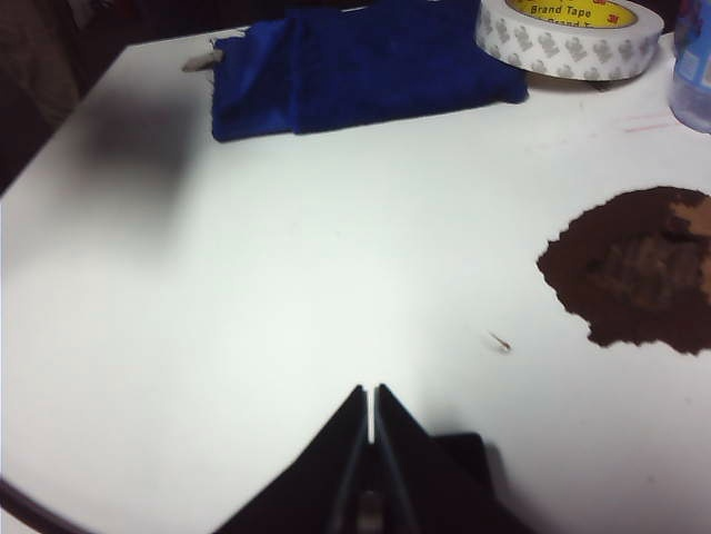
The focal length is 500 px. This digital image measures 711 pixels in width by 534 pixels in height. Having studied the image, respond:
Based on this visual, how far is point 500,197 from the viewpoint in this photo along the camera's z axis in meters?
0.255

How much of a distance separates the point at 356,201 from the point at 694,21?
19.3 centimetres

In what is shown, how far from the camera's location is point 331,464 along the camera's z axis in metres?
0.075

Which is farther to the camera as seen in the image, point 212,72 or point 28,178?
point 212,72

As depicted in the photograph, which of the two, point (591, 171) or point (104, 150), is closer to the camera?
point (591, 171)

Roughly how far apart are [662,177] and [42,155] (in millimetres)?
383

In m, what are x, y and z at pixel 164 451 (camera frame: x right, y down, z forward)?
(-0.068, 0.064, 0.175)

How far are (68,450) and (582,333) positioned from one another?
192 millimetres

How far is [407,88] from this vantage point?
31.8cm

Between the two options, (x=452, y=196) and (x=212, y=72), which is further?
(x=212, y=72)

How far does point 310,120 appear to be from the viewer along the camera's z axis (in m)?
0.319

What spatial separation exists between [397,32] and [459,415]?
29.6 cm

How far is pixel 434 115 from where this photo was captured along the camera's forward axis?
0.320 meters

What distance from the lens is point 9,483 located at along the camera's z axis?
17.2 cm

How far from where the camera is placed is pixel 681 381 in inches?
6.84

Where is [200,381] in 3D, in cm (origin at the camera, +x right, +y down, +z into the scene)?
(-6.2, 4.4, 19.4)

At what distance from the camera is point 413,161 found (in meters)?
0.285
